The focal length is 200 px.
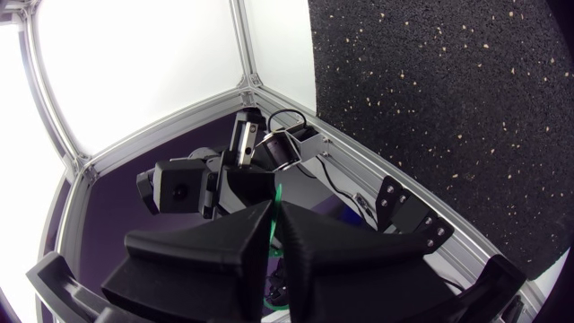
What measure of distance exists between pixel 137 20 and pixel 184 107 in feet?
1.204

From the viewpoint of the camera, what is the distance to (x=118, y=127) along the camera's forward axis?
558mm

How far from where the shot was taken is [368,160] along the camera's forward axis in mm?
345

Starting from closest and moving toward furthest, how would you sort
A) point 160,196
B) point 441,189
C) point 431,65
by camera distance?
point 160,196 → point 431,65 → point 441,189

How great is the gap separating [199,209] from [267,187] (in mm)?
72

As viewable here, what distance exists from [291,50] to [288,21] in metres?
0.075

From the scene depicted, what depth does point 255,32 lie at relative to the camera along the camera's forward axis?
572 millimetres

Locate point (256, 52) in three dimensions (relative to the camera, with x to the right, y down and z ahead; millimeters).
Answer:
(-73, -333, 628)

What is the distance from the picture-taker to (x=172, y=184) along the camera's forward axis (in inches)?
6.45

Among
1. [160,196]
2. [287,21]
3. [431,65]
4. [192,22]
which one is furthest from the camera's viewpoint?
[192,22]

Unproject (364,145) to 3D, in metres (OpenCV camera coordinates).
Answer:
(0.166, -0.011, 0.369)

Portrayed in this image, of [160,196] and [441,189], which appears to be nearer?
[160,196]

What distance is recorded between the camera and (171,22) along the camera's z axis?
0.495m

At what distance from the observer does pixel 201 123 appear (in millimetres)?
674

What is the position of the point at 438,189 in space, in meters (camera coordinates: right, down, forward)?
(0.249, 0.060, 0.243)

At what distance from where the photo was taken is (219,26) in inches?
22.99

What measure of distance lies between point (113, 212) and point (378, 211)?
2226 millimetres

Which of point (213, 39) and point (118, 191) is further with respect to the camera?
point (118, 191)

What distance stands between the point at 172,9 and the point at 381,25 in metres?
0.613

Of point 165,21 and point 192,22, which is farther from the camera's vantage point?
point 192,22

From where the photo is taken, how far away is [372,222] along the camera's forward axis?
0.438 m

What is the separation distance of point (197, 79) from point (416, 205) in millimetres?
716

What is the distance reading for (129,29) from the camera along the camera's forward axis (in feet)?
1.398
